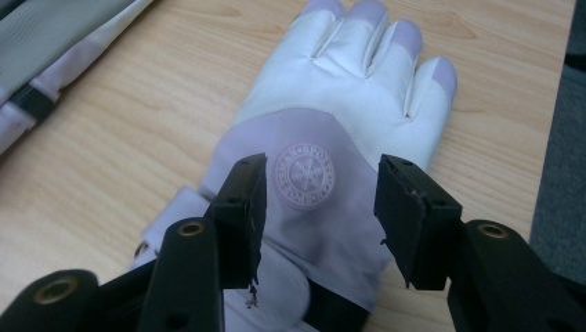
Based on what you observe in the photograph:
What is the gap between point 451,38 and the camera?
0.217m

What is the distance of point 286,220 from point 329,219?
16 millimetres

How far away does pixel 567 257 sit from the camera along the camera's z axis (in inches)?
29.68

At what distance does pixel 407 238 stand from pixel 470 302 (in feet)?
0.065

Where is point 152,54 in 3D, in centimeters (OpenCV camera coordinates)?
(-9.5, -7.7, 20.4)

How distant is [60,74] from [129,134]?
53mm

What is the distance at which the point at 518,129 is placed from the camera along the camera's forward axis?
189mm

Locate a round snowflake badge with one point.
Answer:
(304, 174)

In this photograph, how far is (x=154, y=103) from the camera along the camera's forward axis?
0.190 m

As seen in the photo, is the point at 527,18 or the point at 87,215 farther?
the point at 527,18

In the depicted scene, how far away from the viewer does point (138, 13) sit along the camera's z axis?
0.676 feet

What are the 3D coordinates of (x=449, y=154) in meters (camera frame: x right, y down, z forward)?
(0.096, -0.008, 0.181)

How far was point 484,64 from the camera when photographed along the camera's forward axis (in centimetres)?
20.8

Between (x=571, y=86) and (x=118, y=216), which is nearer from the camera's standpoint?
(x=118, y=216)

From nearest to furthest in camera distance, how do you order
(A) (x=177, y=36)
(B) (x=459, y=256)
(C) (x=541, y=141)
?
(B) (x=459, y=256) < (C) (x=541, y=141) < (A) (x=177, y=36)

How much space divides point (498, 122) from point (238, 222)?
19.2cm

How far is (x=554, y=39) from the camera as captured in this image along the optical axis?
0.718 ft

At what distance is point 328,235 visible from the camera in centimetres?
11.0
